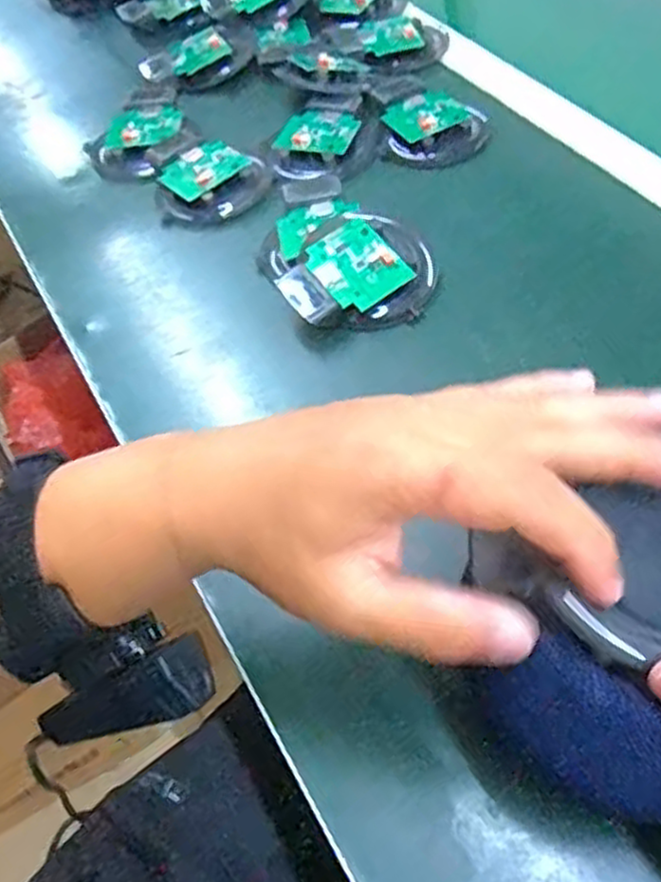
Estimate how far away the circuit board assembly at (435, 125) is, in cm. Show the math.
Edges: (383, 130), (489, 130)
Actual size: about 8.7 cm
Size in the image = 489 - 383 = 106 px
Focal length: about 750 px
Depth = focal length * actual size / size in the image = 750 * 8.7 / 106 = 61.6 cm
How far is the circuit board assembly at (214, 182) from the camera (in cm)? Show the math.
Edges: (156, 181), (273, 181)
Actual size: about 9.3 cm
Size in the image = 273 - 156 = 117 px
Depth = focal length * actual size / size in the image = 750 * 9.3 / 117 = 59.6 cm
